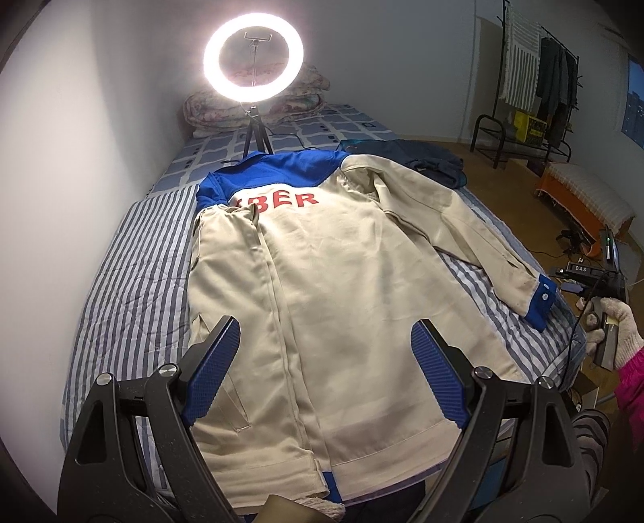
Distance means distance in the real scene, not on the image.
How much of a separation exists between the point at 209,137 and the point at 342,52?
1.158 meters

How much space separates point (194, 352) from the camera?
0.254 feet

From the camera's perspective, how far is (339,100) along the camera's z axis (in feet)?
5.185

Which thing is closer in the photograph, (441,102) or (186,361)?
(186,361)

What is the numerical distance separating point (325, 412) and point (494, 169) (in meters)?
2.175

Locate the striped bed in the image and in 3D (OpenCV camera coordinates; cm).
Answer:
[121,282], at (-40.0, 5.2, 37.2)

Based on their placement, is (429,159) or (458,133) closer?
(429,159)

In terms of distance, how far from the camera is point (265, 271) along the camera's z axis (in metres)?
0.367

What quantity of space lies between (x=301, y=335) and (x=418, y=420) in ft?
0.595

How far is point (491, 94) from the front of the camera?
1656mm

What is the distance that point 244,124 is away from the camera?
1076 millimetres

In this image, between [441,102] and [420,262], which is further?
[441,102]

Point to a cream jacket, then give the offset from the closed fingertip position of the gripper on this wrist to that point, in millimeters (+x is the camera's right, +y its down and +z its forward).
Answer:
(322, 290), offset (3, 14, 221)

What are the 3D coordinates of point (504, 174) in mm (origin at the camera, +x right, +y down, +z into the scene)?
(1531, -683, 1542)

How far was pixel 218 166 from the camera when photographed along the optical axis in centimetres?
73.1

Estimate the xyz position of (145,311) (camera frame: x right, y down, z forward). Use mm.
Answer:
(-294, 93, 328)

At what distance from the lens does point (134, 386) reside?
5.5cm

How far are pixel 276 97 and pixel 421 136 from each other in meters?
1.493

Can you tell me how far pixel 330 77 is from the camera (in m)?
1.440
